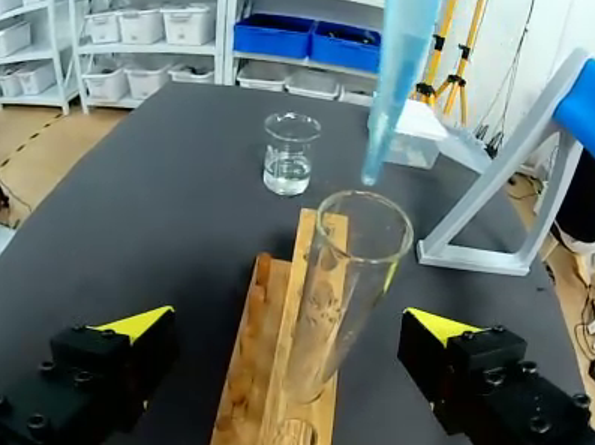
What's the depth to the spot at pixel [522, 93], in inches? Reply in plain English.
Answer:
Looking through the camera, the spot at pixel [522, 93] is about 75.9 inches away.
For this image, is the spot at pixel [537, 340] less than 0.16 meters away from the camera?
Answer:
No
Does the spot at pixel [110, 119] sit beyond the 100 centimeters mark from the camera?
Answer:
Yes
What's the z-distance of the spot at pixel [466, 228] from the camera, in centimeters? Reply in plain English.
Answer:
Seen from the camera, the spot at pixel [466, 228] lies at a depth of 38.4 centimeters.
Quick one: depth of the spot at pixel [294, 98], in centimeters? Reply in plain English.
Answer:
The camera is separated from the spot at pixel [294, 98] by 60.4 centimeters.
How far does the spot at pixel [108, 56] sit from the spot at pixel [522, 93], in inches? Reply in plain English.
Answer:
The spot at pixel [108, 56] lies at a distance from the spot at pixel [522, 93] of about 132.1 inches.
